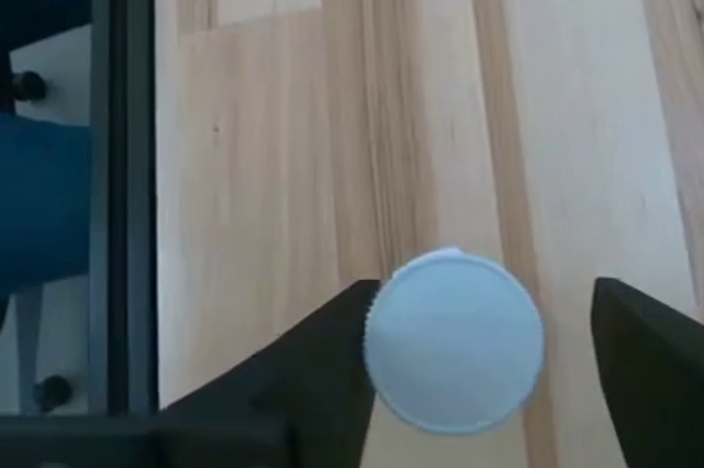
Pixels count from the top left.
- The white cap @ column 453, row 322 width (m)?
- 0.025 meters.
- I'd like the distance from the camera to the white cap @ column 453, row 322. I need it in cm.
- 8.1 centimeters.
